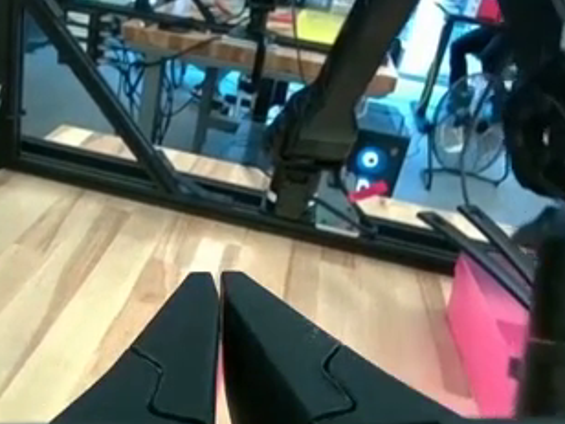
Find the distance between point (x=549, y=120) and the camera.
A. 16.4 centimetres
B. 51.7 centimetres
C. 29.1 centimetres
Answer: C
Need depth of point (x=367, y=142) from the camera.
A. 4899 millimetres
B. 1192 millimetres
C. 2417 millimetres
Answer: C
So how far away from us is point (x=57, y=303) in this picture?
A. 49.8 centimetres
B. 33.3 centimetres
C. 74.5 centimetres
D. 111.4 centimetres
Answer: A
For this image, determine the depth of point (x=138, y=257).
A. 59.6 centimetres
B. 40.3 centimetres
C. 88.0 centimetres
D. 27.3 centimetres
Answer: A
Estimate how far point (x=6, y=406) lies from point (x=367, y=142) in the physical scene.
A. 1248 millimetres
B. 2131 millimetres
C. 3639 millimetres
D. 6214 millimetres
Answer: B
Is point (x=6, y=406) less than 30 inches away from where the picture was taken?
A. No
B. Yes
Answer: B
